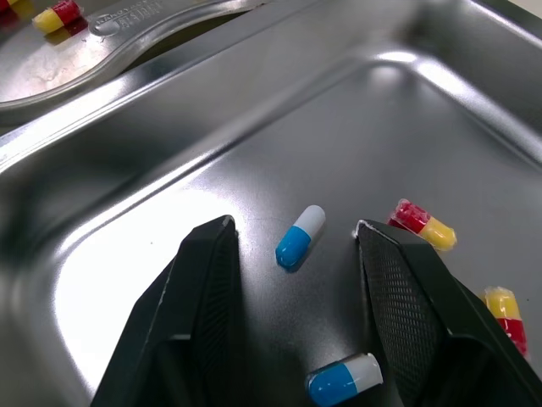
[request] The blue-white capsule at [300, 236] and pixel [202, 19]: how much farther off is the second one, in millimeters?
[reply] 47 mm
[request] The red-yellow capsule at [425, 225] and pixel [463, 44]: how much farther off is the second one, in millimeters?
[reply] 26 mm
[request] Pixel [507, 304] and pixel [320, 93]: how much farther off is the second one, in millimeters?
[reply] 45 mm
